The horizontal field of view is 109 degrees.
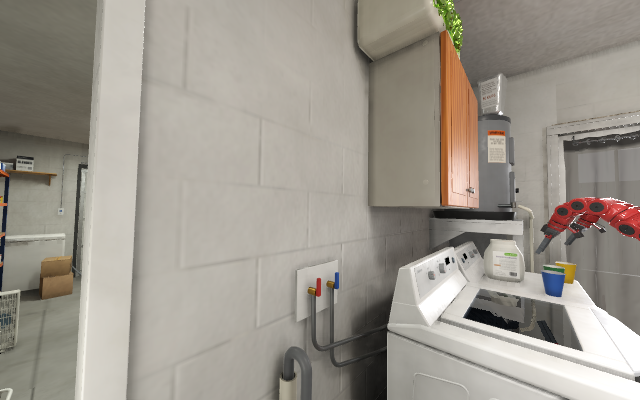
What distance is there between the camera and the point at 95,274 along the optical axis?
1.316 ft

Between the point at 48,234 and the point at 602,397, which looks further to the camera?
the point at 48,234

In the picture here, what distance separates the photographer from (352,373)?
100.6cm

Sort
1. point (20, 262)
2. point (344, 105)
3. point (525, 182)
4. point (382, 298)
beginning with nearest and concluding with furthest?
point (344, 105) < point (382, 298) < point (525, 182) < point (20, 262)

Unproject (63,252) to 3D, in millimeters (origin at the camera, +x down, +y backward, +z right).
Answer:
(871, -3821, -4257)

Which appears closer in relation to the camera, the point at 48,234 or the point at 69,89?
the point at 69,89

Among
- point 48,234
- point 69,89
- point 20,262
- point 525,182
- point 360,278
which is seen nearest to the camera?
point 360,278

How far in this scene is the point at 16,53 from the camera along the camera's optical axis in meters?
1.84

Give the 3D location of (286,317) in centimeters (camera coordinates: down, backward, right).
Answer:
(37.5, -73.5, -10.7)

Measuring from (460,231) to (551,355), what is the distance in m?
1.15

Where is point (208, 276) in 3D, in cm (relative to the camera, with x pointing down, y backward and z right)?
(18.5, -55.7, -27.0)

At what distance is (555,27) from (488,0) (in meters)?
0.60

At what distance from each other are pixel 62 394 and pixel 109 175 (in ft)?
7.84

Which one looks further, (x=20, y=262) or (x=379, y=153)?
(x=20, y=262)

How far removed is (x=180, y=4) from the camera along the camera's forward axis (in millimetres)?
521

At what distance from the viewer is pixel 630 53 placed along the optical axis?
1.62 metres

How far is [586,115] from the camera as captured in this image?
1743mm

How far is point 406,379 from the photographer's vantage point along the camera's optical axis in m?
0.80

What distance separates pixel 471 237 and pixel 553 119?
1.15m

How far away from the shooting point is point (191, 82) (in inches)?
21.08

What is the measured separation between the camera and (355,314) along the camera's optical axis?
103.1cm

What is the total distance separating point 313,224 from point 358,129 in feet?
1.71

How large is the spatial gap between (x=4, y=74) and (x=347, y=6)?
128.37 inches
